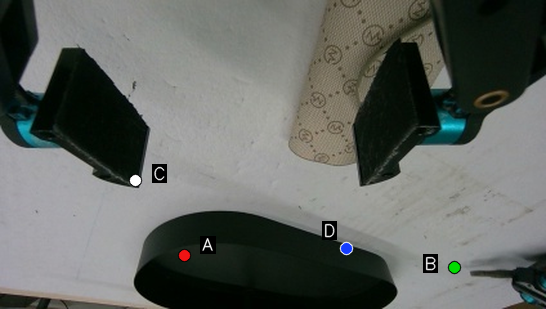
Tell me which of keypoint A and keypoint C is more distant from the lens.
keypoint A
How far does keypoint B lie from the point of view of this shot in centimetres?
35.6
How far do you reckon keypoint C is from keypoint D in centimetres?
23.3
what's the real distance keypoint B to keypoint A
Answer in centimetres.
33.2
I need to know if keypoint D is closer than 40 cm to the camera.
yes
